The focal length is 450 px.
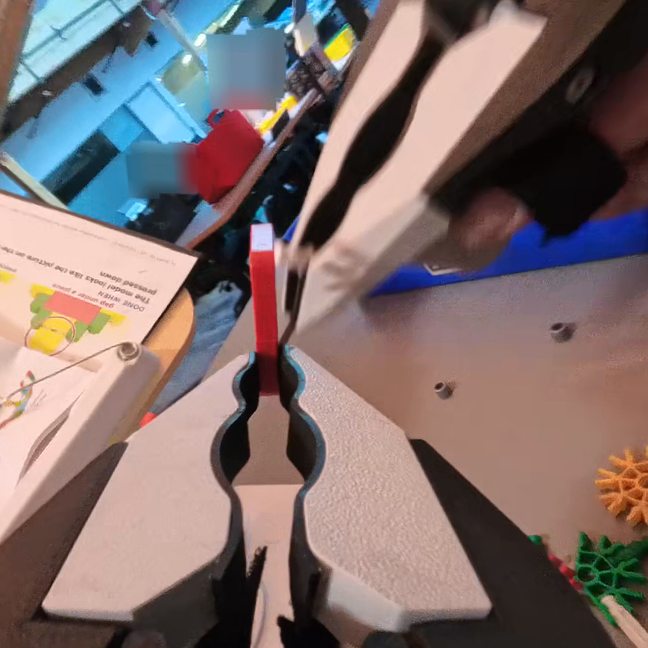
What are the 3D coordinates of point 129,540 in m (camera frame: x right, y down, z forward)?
(-0.031, 0.035, 0.065)

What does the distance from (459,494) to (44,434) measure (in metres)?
0.202

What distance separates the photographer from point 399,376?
1.206ft

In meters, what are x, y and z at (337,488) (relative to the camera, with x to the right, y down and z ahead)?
(0.002, 0.031, 0.080)

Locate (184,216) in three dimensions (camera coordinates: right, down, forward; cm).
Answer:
(-97.0, -69.2, 316.1)

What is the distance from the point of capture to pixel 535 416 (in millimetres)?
266

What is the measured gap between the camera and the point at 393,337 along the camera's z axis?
41.2cm

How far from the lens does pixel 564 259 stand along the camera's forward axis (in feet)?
1.108

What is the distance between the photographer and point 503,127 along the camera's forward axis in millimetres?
116

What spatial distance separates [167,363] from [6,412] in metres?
0.088

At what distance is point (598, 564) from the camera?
0.189m

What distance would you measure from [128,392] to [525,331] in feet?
0.831

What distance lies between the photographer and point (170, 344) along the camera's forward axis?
0.858ft

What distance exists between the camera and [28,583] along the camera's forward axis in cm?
5.6

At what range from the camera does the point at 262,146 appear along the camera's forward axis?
2.793 meters
